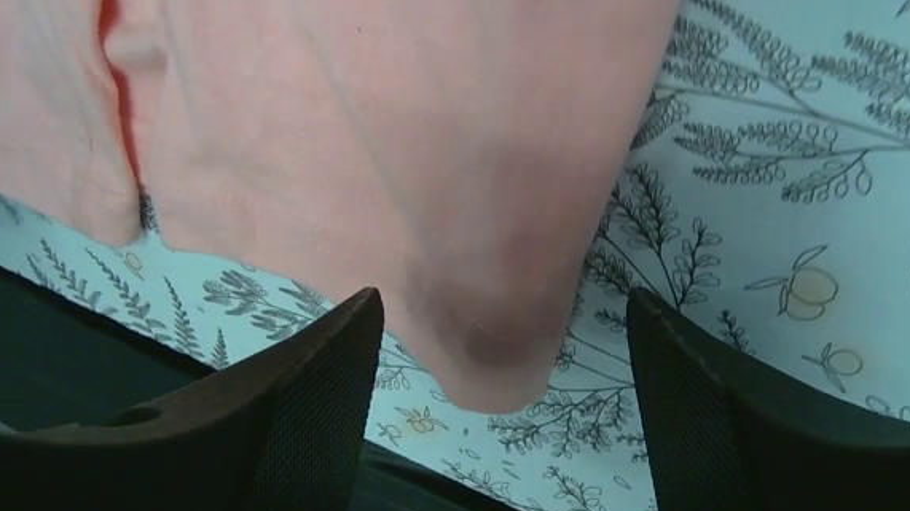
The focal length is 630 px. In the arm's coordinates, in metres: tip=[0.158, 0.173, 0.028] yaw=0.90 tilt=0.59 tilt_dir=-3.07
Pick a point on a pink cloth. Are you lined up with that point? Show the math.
Pink cloth: pixel (365, 54)
Spot straight below the gripper: (504, 300)
Gap right in the picture: about -0.038 m
Gap up in the picture: about 0.054 m
Picture right, in the arm's axes = (cos(yaw), sin(yaw)) = (cos(0.90), sin(0.90)) = (0.622, 0.783)
Picture up, in the arm's axes = (-sin(yaw), cos(yaw)) = (-0.783, 0.622)
Move = gap right * picture right + gap up * picture up = -0.038 * (0.622, 0.783) + 0.054 * (-0.783, 0.622) = (-0.066, 0.004) m
New position = tip + move = (0.158, 0.173) + (-0.066, 0.004) = (0.092, 0.177) m
Length of the move = sqrt((-0.066)^2 + 0.004^2) = 0.066 m
Lined up (within 0.02 m)? 0.066 >= 0.02, so no
